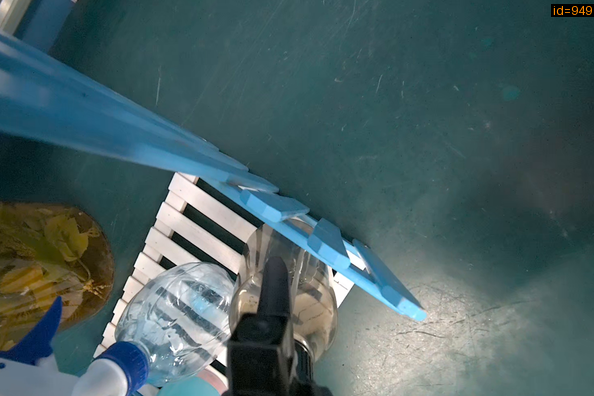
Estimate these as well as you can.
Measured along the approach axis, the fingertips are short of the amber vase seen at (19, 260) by 141 mm.
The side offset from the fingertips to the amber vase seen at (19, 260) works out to 230 mm left.
